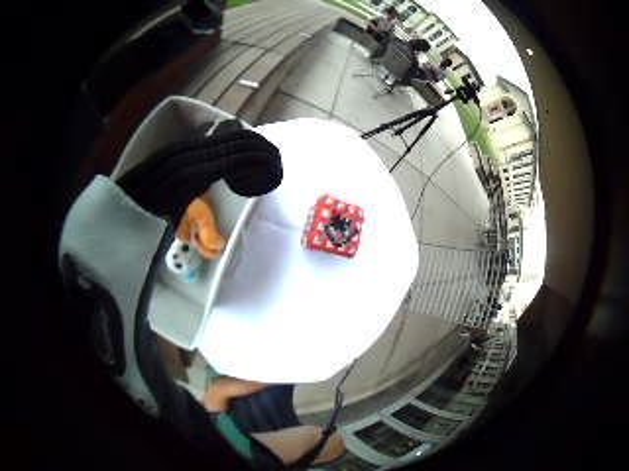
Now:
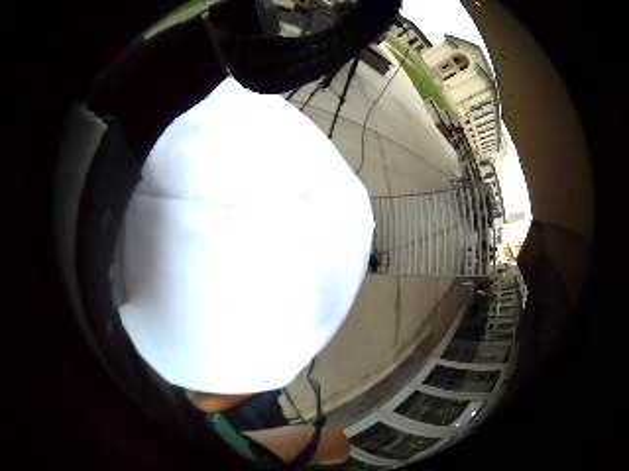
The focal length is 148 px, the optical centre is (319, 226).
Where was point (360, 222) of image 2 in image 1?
[404, 272]
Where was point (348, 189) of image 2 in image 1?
[404, 246]
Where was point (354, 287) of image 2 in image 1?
[386, 318]
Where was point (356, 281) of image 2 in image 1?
[388, 314]
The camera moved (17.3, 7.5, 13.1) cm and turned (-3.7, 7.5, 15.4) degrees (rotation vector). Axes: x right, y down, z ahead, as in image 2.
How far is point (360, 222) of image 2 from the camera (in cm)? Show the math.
Match in image 1: (404, 272)
Lens distortion: too large to triangulate
Depth by eye ~ 44.5 cm
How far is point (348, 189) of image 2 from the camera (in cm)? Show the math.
Match in image 1: (404, 246)
Lens distortion: too large to triangulate
Depth by eye ~ 43.2 cm
